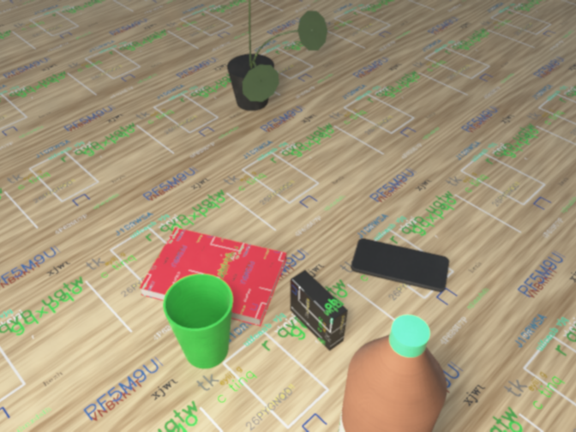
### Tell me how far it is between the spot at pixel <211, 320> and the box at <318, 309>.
~6.1 in

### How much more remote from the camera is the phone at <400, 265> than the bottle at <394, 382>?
~16.8 in

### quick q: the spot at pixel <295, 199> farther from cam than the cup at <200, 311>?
Yes

